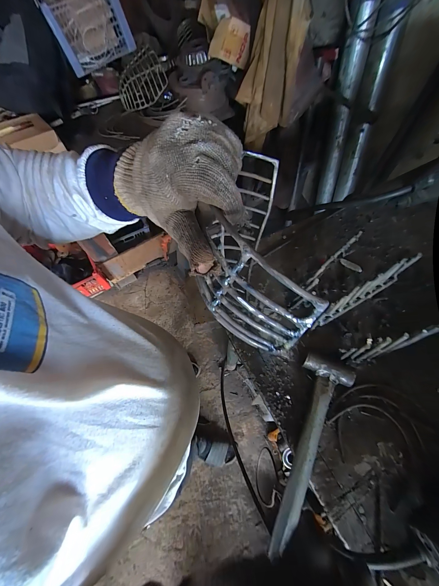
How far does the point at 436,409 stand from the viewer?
1.074 feet

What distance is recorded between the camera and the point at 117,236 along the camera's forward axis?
1.30 metres

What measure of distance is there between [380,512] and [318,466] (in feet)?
0.27

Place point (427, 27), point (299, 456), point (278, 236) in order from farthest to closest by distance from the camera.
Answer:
1. point (427, 27)
2. point (278, 236)
3. point (299, 456)

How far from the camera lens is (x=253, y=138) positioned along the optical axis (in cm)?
83.9

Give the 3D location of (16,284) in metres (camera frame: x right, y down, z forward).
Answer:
(-0.154, -0.006, 0.177)

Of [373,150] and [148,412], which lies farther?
[373,150]

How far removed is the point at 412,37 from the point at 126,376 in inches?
45.74

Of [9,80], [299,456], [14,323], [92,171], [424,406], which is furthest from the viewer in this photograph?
[9,80]

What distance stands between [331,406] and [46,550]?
0.33 meters

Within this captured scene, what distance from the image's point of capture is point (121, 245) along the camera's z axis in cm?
131.5

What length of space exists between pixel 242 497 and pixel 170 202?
1.22 meters

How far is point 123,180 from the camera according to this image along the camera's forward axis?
0.22 metres

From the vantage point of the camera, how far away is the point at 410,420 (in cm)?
32.4

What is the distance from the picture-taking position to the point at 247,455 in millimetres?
1053

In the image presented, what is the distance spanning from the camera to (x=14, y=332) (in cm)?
16.7

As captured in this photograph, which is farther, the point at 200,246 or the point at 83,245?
the point at 83,245

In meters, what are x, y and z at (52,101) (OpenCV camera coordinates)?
(-0.624, -0.715, 0.872)

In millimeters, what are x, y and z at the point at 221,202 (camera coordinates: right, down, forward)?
(1, -64, 166)

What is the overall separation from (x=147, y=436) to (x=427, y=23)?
1202 millimetres

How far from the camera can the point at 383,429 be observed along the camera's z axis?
325mm

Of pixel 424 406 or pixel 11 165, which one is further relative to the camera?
pixel 424 406

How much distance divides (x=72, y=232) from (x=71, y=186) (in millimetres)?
69
